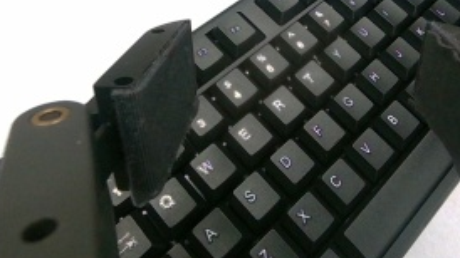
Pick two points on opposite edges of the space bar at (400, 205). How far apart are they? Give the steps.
Physical size ≈ 1.5 cm
Opposite edges: (381, 189), (412, 214)
Size in pixels = sqrt((412 - 381)^2 + (214 - 189)^2) = 40 px
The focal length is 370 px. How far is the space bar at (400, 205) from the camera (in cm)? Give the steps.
Distance = focal length * physical size / size in pixels = 370 * 1.5 / 40 = 13.9 cm
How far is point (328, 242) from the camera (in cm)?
13.4
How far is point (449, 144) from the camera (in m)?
0.095
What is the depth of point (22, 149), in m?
0.065
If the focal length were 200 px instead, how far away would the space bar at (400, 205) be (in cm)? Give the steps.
Distance = focal length * physical size / size in pixels = 200 * 1.5 / 40 = 7.5 cm
